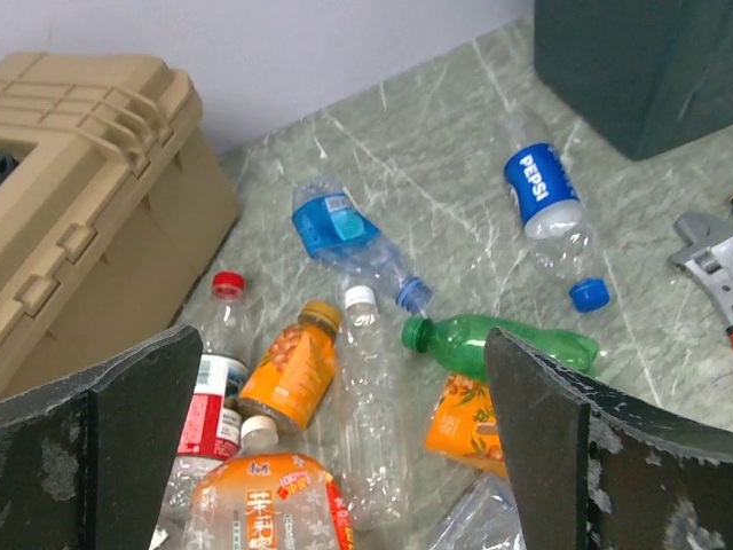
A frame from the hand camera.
Suppose someone at the camera is told the crushed green bottle at (451, 338) is leftward of the blue cap at (589, 295). Were they told the truth?
Answer:
Yes
If a box is put right beside the blue cap at (589, 295) on its right-hand side in the picture, is it horizontally closer to the crushed green bottle at (451, 338) than the blue cap at (589, 295) is?
Answer:
No
